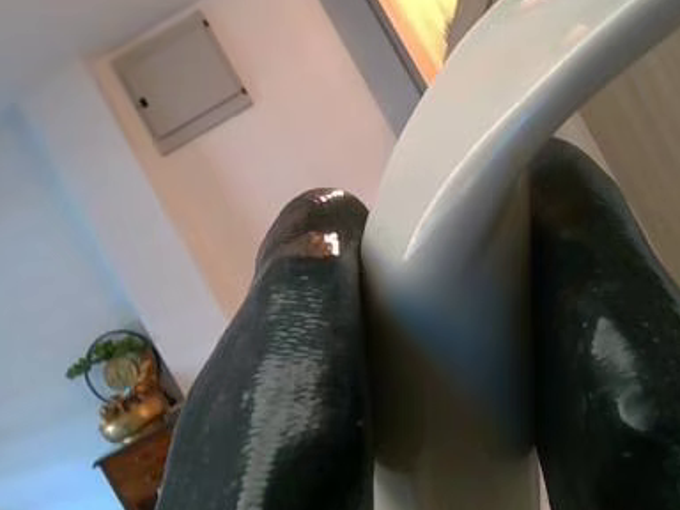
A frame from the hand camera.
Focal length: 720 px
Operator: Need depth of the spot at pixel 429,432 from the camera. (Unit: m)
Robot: 0.076 metres
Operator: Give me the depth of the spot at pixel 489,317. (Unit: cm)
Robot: 7.0 centimetres
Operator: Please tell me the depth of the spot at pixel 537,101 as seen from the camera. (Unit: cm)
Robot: 6.3 centimetres
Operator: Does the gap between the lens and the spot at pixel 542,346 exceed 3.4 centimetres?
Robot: yes
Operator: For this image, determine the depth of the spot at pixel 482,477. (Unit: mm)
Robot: 78 millimetres
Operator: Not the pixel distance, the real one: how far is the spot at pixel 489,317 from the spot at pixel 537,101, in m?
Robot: 0.021 metres
